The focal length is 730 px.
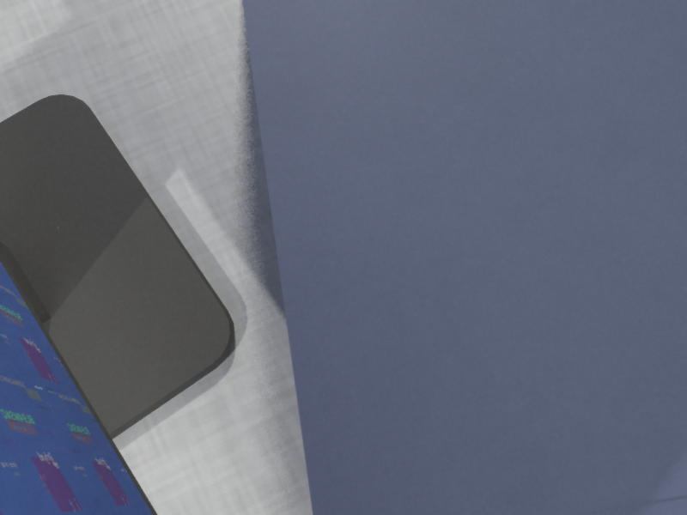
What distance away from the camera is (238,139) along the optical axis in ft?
1.631

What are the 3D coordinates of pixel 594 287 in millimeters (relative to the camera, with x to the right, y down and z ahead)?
(72, 9, 209)

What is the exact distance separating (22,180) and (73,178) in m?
0.033

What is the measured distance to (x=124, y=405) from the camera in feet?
1.425

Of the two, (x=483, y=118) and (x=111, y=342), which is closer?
(x=483, y=118)

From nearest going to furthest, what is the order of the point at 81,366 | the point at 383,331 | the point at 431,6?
the point at 383,331 < the point at 431,6 < the point at 81,366

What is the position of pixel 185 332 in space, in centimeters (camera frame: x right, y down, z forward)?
(-9.6, 4.6, 44.8)

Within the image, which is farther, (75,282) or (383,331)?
(75,282)

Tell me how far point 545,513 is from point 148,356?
30.4 cm

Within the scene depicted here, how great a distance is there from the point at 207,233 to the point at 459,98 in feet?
0.925

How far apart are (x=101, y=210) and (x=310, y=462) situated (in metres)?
0.323

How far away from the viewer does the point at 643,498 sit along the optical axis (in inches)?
7.59

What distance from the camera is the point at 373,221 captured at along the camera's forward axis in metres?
0.214

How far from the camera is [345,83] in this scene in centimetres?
22.7

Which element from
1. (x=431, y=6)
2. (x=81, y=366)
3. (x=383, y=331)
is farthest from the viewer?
(x=81, y=366)

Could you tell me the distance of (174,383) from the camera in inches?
17.27

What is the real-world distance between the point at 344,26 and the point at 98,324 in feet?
0.939

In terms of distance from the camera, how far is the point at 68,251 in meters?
0.462

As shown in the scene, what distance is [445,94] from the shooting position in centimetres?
22.7

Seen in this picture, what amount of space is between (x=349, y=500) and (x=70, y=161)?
0.362 meters

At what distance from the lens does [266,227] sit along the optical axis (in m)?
0.479

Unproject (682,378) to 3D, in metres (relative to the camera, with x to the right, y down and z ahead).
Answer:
(0.093, 0.033, 0.202)

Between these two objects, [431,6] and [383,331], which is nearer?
[383,331]
